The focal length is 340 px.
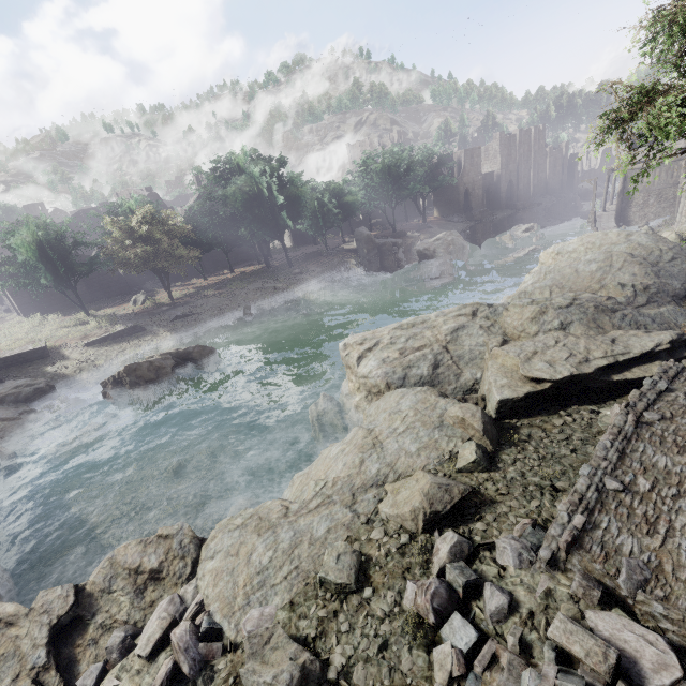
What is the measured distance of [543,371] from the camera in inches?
361

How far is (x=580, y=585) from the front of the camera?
15.1ft

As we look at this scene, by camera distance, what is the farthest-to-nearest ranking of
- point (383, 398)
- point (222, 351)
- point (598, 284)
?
1. point (222, 351)
2. point (598, 284)
3. point (383, 398)

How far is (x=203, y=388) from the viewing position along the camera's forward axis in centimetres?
1958

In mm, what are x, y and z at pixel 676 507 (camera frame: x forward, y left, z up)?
(5297, -5156, -2541)

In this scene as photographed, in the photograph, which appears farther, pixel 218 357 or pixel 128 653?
pixel 218 357

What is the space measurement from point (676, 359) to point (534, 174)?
71.1 meters

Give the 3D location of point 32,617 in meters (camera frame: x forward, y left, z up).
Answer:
(6.79, 6.14, -5.44)

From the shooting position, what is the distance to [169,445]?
1457 cm

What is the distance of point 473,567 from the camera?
5539 millimetres

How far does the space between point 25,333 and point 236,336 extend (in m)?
18.8

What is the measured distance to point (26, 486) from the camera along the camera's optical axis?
14016mm

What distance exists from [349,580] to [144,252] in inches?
1146

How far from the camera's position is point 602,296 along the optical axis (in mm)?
13156

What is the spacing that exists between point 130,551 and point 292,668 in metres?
5.23

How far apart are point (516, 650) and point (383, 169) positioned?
4801 cm

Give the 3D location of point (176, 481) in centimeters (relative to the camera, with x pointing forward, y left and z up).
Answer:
(1233, 599, -499)

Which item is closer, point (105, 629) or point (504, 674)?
point (504, 674)

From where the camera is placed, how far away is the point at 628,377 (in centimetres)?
893

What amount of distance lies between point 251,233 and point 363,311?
1663 centimetres

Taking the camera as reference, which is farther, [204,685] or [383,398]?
[383,398]

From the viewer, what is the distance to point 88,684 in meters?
5.86

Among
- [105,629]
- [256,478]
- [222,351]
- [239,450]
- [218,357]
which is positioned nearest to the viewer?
[105,629]
